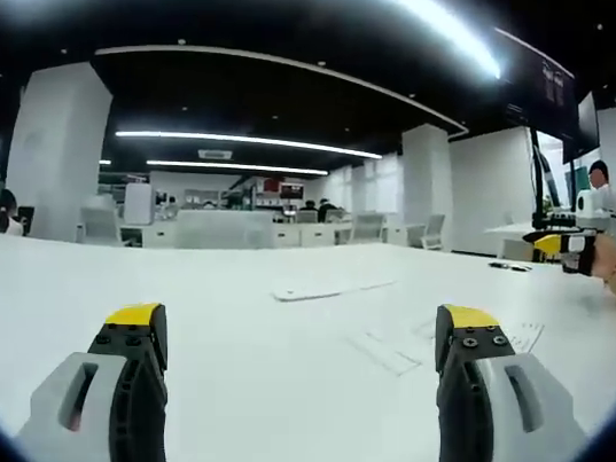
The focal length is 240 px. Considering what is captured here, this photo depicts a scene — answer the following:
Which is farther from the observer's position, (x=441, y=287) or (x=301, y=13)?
(x=301, y=13)

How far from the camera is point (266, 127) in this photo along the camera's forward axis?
4.275 m

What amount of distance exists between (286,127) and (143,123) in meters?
2.854

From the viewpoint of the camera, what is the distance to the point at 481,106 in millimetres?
2713

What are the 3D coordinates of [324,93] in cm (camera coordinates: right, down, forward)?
(25.8, -204.3, 319.8)

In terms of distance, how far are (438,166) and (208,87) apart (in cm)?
410.2

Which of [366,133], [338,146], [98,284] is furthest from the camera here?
[338,146]

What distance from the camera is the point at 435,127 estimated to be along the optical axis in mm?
3863

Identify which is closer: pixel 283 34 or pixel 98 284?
pixel 98 284

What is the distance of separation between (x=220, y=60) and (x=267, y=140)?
2.379m

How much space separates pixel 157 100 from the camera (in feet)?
9.698

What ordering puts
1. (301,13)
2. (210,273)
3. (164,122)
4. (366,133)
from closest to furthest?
(210,273)
(301,13)
(164,122)
(366,133)

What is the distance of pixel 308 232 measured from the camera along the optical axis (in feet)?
11.183

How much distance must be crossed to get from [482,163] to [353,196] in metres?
3.088

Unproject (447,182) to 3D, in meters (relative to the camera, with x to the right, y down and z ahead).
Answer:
(2.629, -0.845, 3.926)

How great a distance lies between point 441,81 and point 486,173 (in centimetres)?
217.0

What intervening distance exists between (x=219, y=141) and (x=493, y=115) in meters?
5.326

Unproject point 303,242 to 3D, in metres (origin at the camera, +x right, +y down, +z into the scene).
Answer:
(-0.064, 0.160, 3.397)

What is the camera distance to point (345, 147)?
5.120 meters

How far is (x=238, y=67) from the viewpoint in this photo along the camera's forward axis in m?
2.517

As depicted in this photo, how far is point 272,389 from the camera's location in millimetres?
210

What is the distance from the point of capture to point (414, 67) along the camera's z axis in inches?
88.89

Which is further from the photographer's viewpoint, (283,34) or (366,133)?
(366,133)
